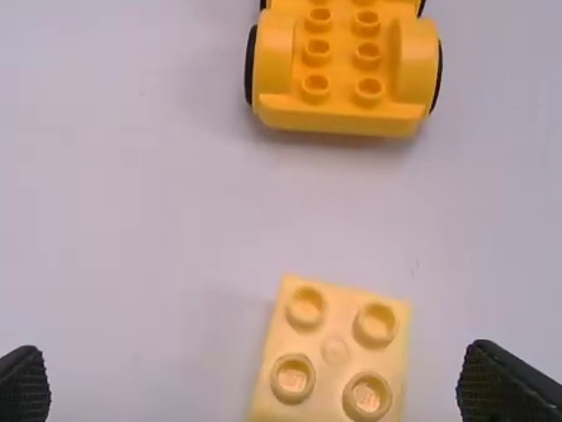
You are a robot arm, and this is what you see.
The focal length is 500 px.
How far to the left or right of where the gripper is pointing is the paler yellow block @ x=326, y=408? About 15 millimeters right, I think.
